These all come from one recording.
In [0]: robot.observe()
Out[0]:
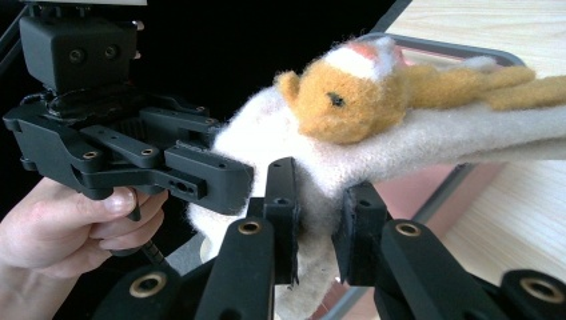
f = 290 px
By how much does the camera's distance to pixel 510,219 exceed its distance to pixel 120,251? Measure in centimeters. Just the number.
4.1
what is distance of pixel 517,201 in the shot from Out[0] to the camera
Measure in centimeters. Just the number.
24.3
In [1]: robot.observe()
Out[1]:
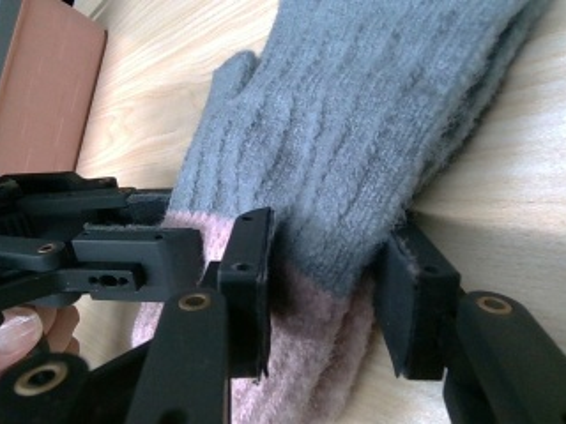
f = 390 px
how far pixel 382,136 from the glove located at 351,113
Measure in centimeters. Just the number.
1.3
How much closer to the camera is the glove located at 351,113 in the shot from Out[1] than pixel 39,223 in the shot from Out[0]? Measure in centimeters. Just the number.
5.0
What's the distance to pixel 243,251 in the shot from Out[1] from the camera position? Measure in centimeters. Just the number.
7.7
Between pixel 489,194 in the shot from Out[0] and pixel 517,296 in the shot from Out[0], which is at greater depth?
pixel 489,194 in the shot from Out[0]
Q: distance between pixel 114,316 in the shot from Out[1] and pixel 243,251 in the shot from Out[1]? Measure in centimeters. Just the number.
20.1
